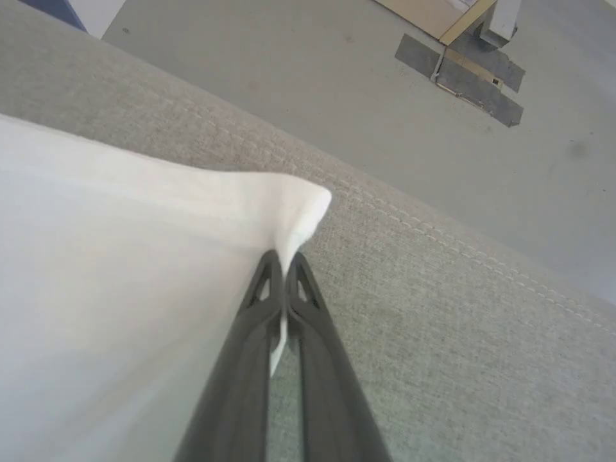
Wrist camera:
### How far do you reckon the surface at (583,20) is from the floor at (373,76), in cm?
Going straight from the surface at (583,20) to the floor at (373,76) covers 44.6 cm.

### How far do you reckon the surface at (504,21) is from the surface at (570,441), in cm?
Going straight from the surface at (504,21) to the surface at (570,441) covers 62.1 cm.

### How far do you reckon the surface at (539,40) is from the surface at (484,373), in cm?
Going straight from the surface at (539,40) to the surface at (484,373) covers 72.0 cm.

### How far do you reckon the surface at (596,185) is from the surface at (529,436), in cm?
Going straight from the surface at (596,185) to the surface at (529,436) covers 69.6 cm.

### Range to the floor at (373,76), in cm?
The distance from the camera to the floor at (373,76) is 52.9 cm.

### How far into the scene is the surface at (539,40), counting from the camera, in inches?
In camera coordinates, the surface at (539,40) has a depth of 24.0 in.

